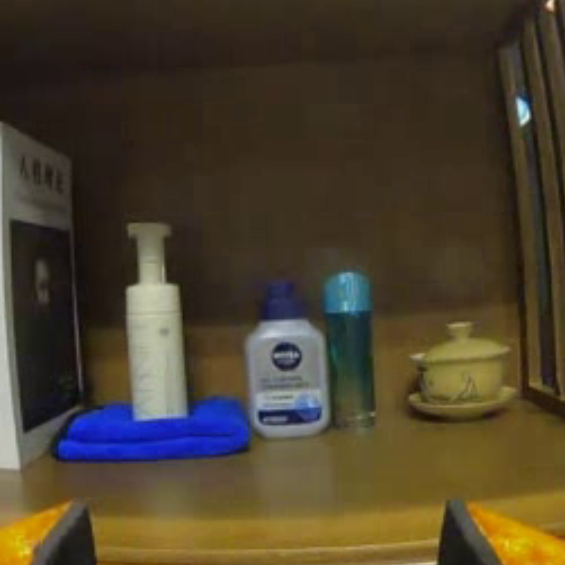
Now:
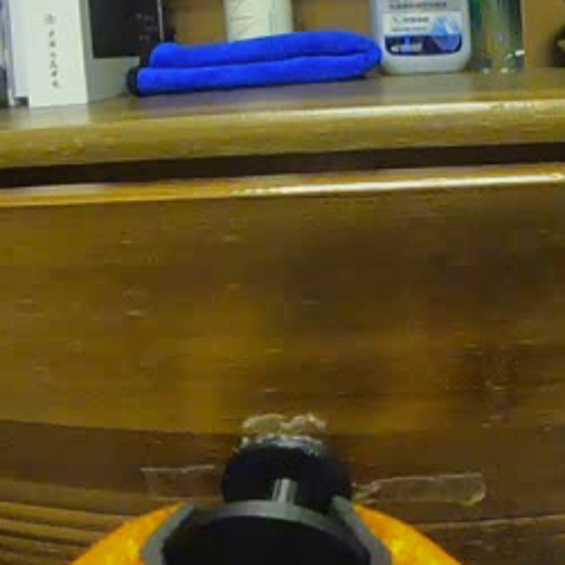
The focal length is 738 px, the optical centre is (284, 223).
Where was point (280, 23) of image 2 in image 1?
[174, 399]
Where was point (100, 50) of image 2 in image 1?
[29, 423]
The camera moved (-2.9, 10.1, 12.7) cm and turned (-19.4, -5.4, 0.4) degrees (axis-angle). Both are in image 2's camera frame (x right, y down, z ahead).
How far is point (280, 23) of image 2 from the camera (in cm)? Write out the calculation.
Same point in image 1: (174, 399)
Lens distortion: too large to triangulate
Depth by eye ≈ 44.2 cm
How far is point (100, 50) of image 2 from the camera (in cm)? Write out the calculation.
Same point in image 1: (29, 423)
Lens distortion: too large to triangulate
Depth by eye ≈ 38.1 cm
